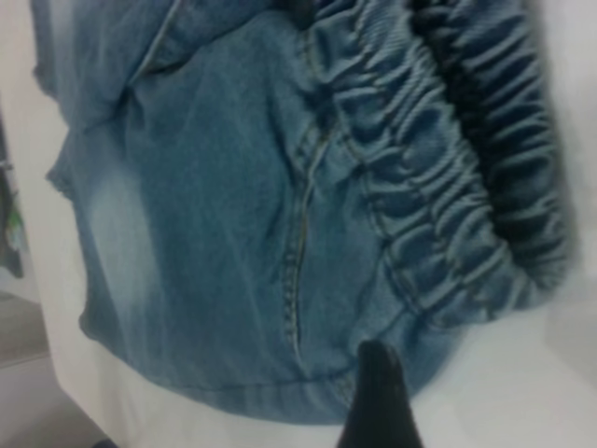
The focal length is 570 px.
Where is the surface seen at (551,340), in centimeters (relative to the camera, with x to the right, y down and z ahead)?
(6.7, 2.9, 14.8)

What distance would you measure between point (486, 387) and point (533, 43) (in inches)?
3.84

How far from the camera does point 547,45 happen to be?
0.14m

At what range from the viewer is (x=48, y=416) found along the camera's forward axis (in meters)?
2.21

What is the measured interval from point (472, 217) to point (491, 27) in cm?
4.8

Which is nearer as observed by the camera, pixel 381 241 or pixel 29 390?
pixel 381 241

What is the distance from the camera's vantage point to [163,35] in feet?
0.85

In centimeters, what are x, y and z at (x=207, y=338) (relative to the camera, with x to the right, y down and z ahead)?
(-4.8, 6.1, 31.9)

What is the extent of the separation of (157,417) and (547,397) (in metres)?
0.38

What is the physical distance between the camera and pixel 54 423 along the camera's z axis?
2216mm

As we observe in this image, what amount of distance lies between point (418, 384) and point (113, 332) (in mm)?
346

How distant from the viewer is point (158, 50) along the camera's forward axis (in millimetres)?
271

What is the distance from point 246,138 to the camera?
9.31 inches

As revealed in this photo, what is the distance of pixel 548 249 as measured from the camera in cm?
14.1

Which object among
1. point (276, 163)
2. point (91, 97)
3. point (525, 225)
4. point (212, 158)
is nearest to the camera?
point (525, 225)

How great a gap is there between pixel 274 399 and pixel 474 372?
0.12 metres

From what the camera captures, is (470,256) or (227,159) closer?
(470,256)

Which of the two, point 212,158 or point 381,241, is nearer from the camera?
point 381,241

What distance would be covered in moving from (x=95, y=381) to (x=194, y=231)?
0.41m

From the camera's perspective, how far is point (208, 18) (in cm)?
22.8

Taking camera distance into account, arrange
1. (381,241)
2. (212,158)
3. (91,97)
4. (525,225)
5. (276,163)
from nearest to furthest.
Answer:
1. (525,225)
2. (381,241)
3. (276,163)
4. (212,158)
5. (91,97)

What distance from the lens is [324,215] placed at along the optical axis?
20.6 centimetres

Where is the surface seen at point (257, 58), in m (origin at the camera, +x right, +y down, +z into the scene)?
(-0.013, -0.062, 0.205)
